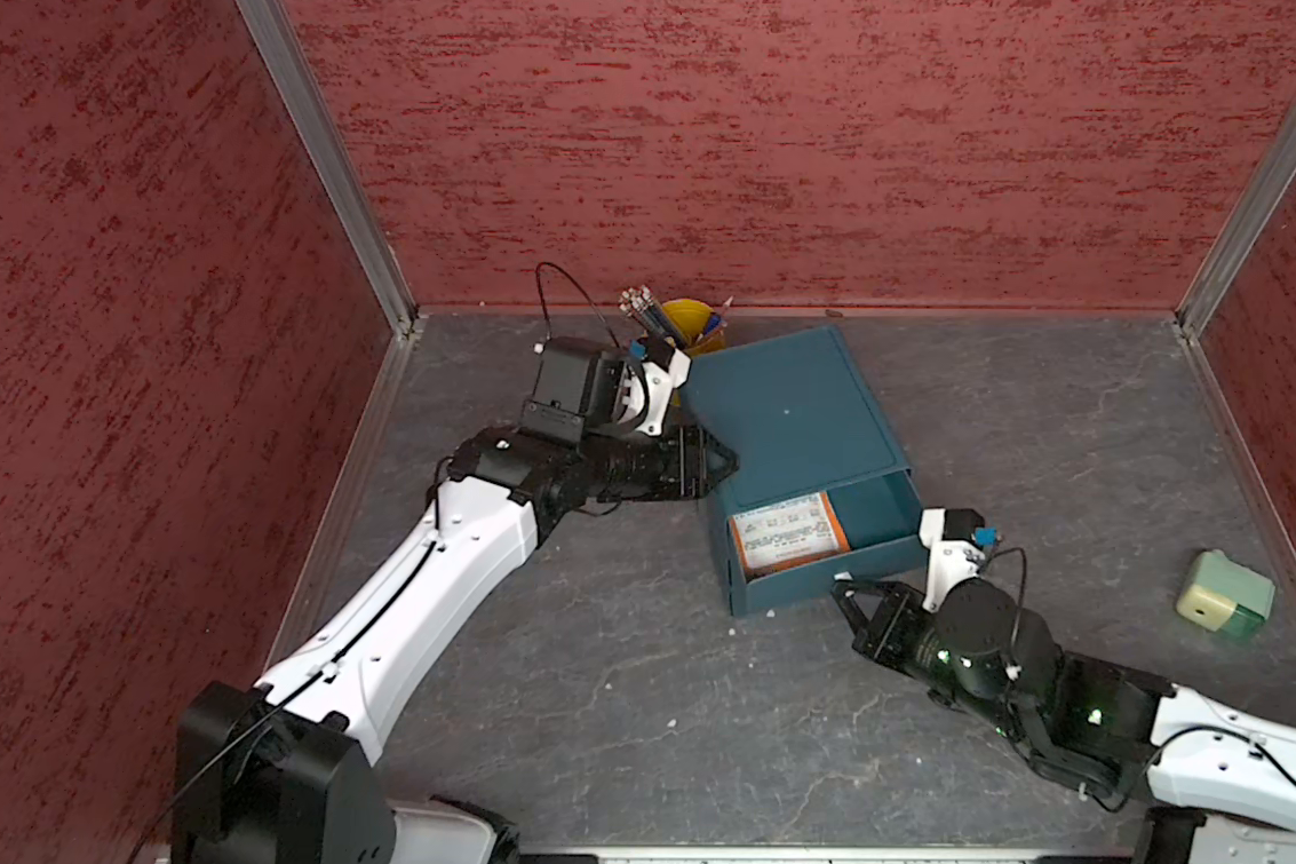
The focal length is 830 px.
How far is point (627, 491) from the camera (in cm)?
69.9
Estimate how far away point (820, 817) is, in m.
0.804
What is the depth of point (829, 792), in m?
0.820
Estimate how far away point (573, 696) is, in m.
0.876
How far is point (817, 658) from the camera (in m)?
0.906
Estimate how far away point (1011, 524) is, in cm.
101.1
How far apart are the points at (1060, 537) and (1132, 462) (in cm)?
16.3
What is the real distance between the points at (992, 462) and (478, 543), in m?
0.727
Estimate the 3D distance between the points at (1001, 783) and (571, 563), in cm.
52.3
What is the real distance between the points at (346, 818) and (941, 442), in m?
0.829
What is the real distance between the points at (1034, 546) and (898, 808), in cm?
34.7
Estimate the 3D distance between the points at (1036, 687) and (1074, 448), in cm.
59.3
